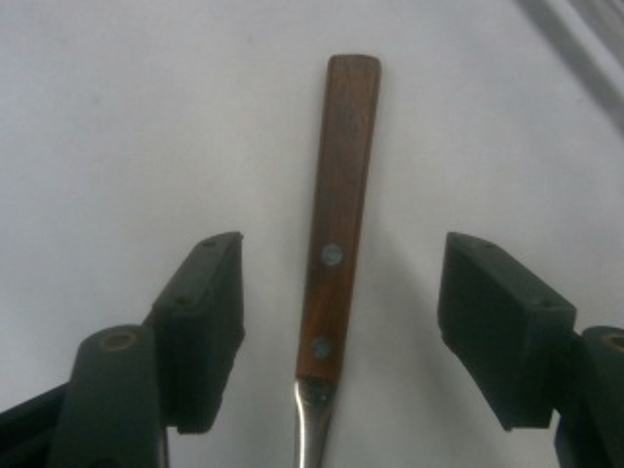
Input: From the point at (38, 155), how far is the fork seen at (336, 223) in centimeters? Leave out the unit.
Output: 10.6
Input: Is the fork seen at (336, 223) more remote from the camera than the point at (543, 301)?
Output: yes
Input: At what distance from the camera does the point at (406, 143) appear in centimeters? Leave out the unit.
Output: 13.5
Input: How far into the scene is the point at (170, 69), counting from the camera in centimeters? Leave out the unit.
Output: 14.3
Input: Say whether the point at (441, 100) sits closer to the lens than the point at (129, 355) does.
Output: no
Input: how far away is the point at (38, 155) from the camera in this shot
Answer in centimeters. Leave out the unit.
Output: 14.4
